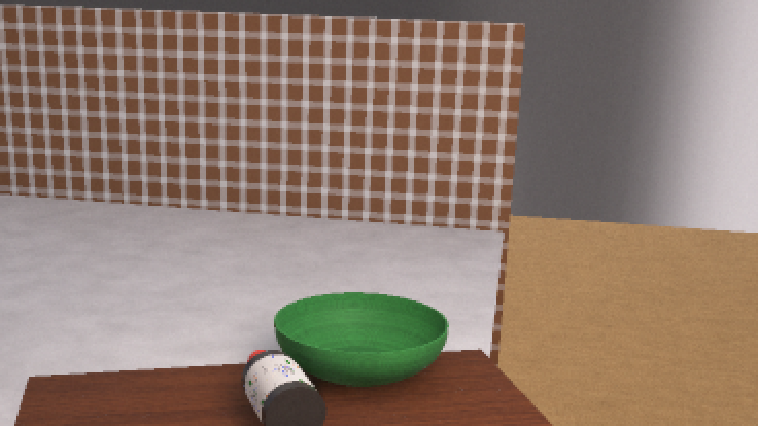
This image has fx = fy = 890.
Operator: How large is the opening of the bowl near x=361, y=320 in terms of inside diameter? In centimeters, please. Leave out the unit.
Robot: 20.4
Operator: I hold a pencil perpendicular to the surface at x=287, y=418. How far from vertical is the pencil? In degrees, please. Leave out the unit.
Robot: 90
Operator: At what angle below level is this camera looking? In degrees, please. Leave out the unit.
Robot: 13
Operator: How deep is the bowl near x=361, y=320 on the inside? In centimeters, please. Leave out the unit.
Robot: 5.9
